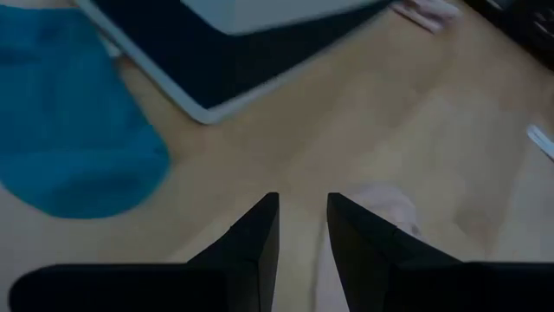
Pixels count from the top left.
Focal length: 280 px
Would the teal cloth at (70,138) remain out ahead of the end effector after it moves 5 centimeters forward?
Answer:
Yep
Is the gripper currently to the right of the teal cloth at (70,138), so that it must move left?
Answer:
Yep
